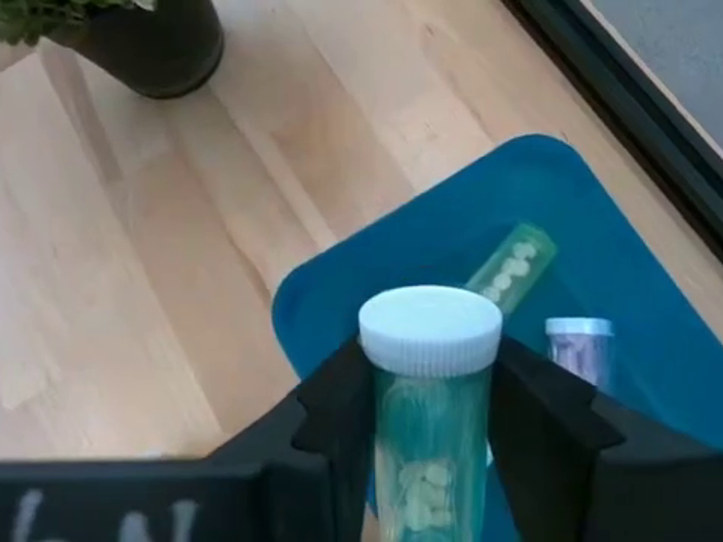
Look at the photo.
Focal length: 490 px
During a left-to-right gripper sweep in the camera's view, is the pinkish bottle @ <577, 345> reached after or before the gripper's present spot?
after
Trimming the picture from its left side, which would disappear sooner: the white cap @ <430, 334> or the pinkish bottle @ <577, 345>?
the white cap
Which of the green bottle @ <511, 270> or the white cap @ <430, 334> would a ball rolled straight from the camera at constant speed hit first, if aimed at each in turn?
the white cap
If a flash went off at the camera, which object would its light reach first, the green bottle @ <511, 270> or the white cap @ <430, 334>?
the white cap
